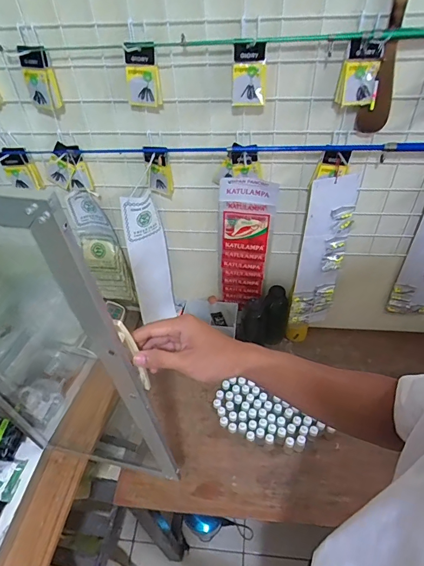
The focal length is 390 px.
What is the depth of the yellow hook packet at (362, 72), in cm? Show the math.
Edge pixels: (365, 38), (353, 106)
Actual size ≈ 10.9 cm
Apparent size = sqrt((365 - 353)^2 + (106 - 38)^2) = 69 px
Depth = focal length * actual size / apparent size = 390 * 10.9 / 69 = 61.6 cm
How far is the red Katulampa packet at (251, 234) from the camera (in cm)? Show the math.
Edge pixels: (251, 178), (240, 307)
Actual size ≈ 29.9 cm
Apparent size = sqrt((251 - 240)^2 + (307 - 178)^2) = 129 px
Depth = focal length * actual size / apparent size = 390 * 29.9 / 129 = 90.4 cm
